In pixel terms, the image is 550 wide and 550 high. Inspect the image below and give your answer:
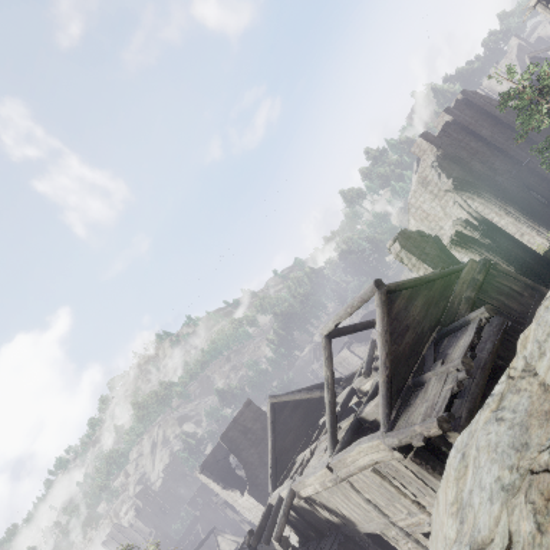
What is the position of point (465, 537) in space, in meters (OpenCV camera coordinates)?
(1.47, 2.03, 3.42)

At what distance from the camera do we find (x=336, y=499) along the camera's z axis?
1860 cm

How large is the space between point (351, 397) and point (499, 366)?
10.2 metres

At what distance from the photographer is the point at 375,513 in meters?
17.1

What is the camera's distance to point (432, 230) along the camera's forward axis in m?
37.6

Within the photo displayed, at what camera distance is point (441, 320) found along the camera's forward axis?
1665 centimetres

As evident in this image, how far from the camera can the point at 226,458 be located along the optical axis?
39.0 meters

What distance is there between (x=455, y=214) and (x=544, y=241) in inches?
273

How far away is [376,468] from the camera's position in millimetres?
14948

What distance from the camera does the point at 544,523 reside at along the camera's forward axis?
8.17 feet

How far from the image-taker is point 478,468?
3.73m

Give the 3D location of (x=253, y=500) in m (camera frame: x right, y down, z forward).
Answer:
(-1.56, 16.74, 32.90)

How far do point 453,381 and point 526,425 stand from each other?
10124 mm

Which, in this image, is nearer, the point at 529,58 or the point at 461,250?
the point at 461,250

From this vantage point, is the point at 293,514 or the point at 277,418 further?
the point at 277,418

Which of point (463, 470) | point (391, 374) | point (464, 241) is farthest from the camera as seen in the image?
point (464, 241)

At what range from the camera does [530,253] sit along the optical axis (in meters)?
28.3

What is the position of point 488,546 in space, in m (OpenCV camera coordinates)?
(1.45, 1.84, 3.01)

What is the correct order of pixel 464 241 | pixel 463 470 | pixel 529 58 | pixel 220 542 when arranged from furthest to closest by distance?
pixel 529 58, pixel 220 542, pixel 464 241, pixel 463 470

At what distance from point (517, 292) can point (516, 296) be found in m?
0.27

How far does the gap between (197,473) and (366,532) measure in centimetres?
2184

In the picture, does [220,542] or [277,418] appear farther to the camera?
[220,542]

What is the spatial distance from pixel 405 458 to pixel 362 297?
589 cm
